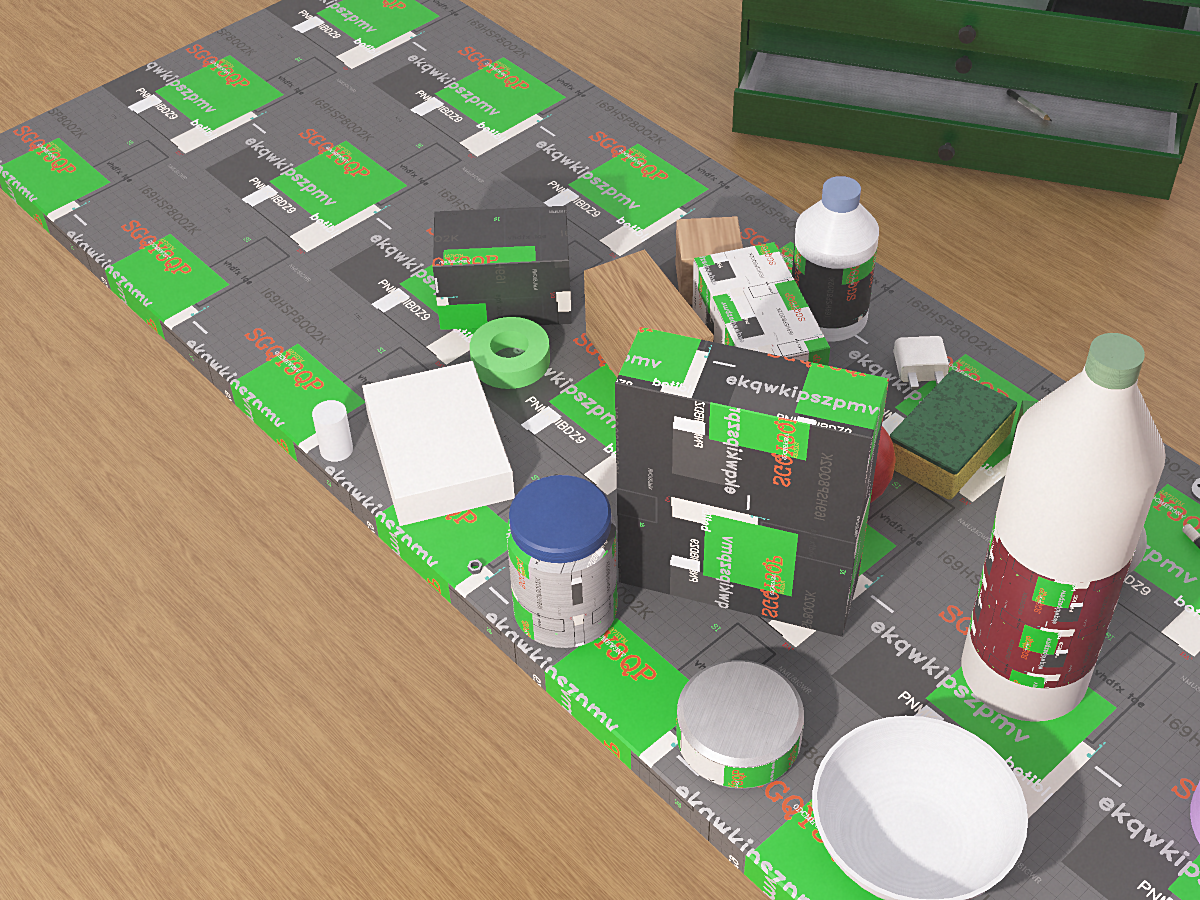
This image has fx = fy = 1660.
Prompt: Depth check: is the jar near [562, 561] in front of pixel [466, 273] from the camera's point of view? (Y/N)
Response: Y

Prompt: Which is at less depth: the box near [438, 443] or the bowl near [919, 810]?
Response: The bowl

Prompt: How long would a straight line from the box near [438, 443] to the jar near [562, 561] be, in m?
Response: 0.21 meters

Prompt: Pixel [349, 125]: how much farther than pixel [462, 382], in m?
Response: 0.29 meters

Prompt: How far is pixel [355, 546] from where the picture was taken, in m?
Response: 2.29 meters

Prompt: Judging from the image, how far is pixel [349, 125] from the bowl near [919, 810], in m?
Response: 0.88 meters

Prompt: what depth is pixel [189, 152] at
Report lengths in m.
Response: 1.59 meters

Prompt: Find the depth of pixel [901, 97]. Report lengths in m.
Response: 2.93 meters

